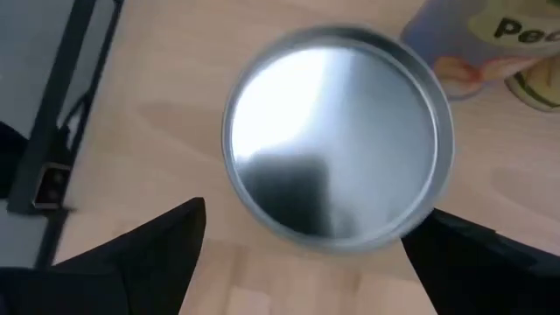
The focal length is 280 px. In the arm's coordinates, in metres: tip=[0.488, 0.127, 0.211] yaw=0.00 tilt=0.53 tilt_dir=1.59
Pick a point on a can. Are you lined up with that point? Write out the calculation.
Can: at (337, 127)
Spot straight below the gripper: (305, 207)
Gap right in the picture ≈ 0.008 m
Gap up in the picture ≈ 0.025 m
Picture right, in the arm's axes = (cos(yaw), sin(yaw)) = (cos(0.00), sin(0.00)) = (1.000, 0.000)
Picture up, in the arm's axes = (-sin(yaw), cos(yaw)) = (0.000, 1.000)
Move = gap right × picture right + gap up × picture up = 0.008 × (1.000, 0.000) + 0.025 × (0.000, 1.000) = (0.008, 0.025) m
New position = tip + move = (0.488, 0.127) + (0.008, 0.025) = (0.496, 0.152) m
Length of the move = √(0.008² + 0.025²) = 0.026 m
Lined up (within 0.02 m)? 0.026 ≥ 0.02, so no
